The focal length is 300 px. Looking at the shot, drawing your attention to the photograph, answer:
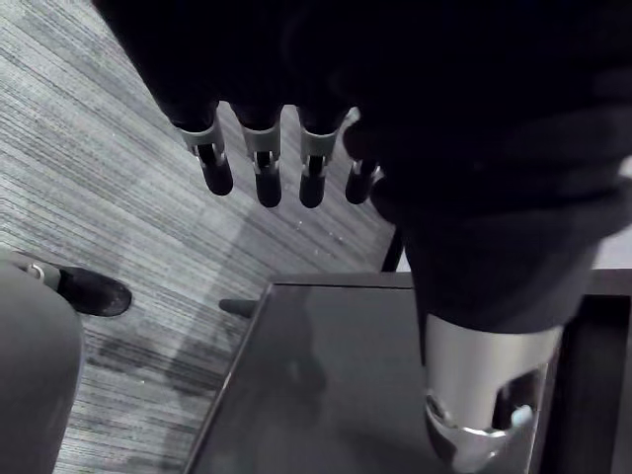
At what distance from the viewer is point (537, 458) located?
14.1 cm

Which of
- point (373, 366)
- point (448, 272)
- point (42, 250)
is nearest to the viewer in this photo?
point (448, 272)

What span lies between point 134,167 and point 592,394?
65.1cm

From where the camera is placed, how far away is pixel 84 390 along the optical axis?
0.482m

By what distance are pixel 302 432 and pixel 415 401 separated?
12.3cm

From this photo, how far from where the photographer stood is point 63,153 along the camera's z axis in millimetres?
486

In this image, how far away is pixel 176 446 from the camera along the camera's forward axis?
559 millimetres

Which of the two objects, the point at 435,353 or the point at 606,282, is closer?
the point at 435,353

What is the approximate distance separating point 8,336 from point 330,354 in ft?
0.813

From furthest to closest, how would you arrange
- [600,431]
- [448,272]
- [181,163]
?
1. [181,163]
2. [600,431]
3. [448,272]

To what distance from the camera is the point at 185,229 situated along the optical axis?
575 mm

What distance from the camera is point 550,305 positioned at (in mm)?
54

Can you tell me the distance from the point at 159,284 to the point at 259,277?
19.2 centimetres

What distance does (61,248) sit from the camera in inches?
18.87

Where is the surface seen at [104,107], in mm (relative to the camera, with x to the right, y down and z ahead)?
(-384, -242, 517)

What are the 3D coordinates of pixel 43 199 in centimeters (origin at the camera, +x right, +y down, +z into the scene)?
(-44.6, -7.4, 47.0)

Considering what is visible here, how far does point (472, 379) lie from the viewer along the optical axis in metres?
0.065

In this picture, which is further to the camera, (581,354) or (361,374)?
(361,374)

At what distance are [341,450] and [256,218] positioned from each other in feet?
1.653

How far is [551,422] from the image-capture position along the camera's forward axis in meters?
0.143

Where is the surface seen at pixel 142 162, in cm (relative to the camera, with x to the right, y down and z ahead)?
(-33.3, -15.4, 54.6)

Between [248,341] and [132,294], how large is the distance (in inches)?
9.32

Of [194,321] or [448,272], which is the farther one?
[194,321]
